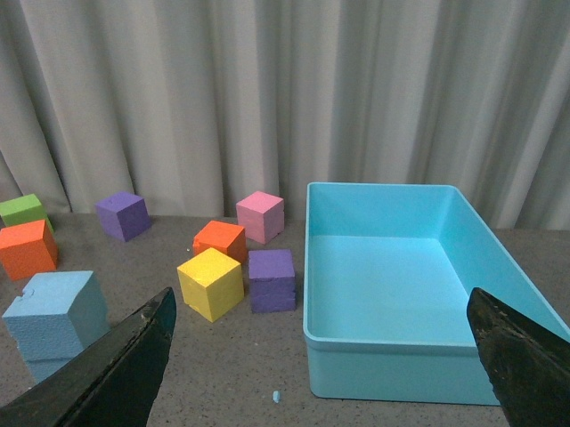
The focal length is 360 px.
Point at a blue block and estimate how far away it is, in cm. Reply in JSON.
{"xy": [58, 318], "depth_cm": 32.7}
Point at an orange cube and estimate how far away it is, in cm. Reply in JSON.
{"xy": [223, 236], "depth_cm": 52.6}
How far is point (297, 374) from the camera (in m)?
0.392
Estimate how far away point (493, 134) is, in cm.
61.4
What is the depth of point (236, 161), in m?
0.684
